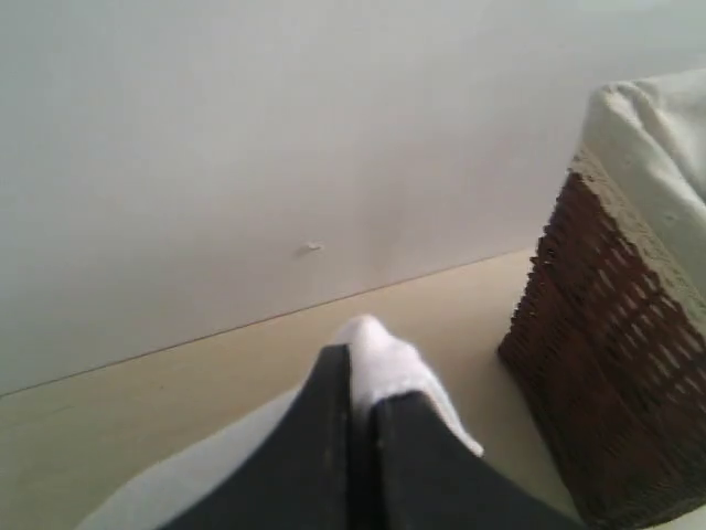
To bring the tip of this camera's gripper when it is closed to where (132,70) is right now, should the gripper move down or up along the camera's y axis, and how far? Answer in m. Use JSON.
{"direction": "up", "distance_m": 0.149}

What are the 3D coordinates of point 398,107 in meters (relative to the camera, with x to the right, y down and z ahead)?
(0.043, -0.119, 0.485)

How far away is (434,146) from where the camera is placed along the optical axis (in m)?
0.54

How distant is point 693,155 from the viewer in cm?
38.9

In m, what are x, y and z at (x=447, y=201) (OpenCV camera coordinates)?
(0.111, -0.045, 0.626)

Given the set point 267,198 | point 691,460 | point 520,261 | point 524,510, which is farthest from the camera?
point 520,261

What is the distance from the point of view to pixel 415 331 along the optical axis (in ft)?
2.27

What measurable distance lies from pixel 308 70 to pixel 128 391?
0.43 metres

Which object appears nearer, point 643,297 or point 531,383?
point 643,297

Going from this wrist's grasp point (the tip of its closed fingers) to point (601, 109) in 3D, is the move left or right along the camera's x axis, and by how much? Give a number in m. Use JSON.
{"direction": "right", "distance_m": 0.174}

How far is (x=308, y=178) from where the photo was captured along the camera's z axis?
51.7 centimetres

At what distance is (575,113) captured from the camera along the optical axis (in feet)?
1.91

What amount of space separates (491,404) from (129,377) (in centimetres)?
42.1

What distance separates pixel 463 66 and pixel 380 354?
41.4 cm

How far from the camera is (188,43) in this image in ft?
1.23

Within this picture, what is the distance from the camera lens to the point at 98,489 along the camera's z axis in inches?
21.90

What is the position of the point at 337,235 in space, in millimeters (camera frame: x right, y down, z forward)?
(-16, -5, 603)

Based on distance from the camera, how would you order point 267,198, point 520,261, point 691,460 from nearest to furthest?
1. point 691,460
2. point 267,198
3. point 520,261

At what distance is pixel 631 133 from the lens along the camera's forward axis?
1.187 feet

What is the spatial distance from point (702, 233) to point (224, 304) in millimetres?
473

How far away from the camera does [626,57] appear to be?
54.0cm

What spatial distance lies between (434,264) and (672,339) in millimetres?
384

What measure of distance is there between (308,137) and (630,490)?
0.40m

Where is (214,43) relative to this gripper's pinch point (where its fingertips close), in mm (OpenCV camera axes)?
(-96, -169, 260)

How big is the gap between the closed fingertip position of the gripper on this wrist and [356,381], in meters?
0.02

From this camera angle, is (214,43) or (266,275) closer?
(214,43)

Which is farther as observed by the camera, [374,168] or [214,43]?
[374,168]
